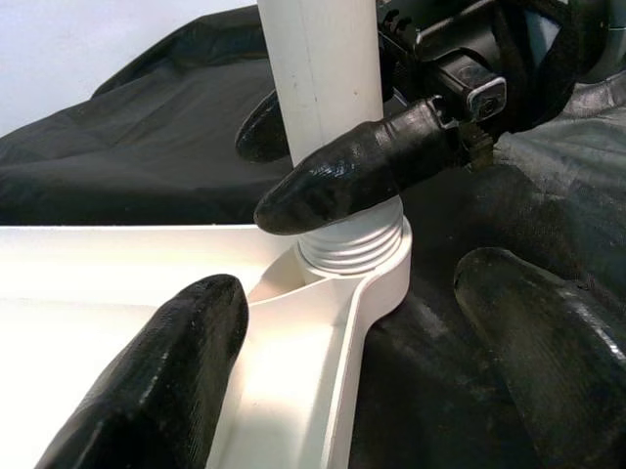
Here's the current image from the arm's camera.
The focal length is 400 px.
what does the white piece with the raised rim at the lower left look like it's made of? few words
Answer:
smooth white plastic
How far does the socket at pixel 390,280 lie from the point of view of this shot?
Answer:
18 centimetres
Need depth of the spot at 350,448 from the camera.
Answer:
16 centimetres
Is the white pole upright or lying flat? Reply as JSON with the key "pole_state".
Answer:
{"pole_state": "upright"}
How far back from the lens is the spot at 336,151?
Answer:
13 centimetres
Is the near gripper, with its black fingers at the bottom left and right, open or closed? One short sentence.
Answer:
The near gripper is open.
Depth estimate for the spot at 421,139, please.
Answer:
13 centimetres
